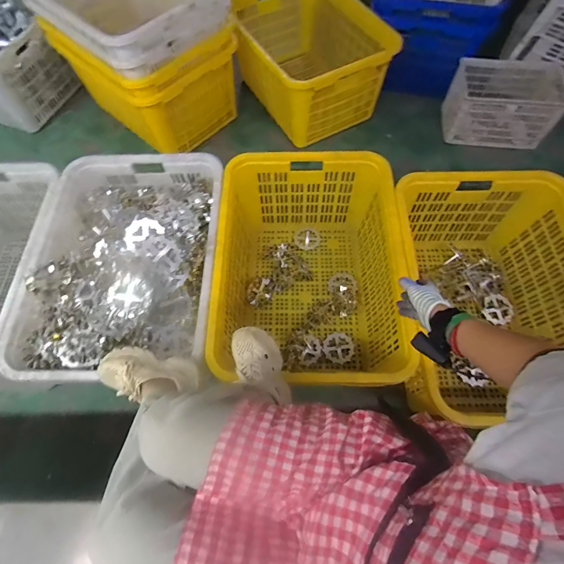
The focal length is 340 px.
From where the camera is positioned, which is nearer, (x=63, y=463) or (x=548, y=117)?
(x=63, y=463)

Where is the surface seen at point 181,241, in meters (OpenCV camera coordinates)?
(-0.316, -0.128, 1.079)

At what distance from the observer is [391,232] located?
1.109 meters

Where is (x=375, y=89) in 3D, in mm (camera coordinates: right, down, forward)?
(427, -884, 1576)

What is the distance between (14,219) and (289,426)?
1556 millimetres

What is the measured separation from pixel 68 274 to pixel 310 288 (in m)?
0.859

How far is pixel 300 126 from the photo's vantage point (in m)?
1.589

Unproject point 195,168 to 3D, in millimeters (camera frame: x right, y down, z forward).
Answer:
(-320, -422, 1277)

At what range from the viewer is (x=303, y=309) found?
1.373 metres

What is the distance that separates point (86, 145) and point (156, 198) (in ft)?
2.567

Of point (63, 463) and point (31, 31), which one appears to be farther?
point (31, 31)

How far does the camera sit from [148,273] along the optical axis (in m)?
1.006

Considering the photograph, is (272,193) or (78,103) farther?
(78,103)

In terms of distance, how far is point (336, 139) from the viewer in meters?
1.657

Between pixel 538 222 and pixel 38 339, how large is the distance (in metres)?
1.636

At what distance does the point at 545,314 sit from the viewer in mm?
1140

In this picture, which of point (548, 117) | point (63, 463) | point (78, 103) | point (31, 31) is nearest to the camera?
point (63, 463)

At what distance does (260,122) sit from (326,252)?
2.672 ft

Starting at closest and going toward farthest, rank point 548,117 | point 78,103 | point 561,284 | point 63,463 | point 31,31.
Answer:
point 561,284
point 63,463
point 548,117
point 31,31
point 78,103

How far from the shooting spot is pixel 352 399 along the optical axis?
4.089ft

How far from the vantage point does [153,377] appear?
0.839 meters

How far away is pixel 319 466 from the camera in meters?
0.440

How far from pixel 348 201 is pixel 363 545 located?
1.191m
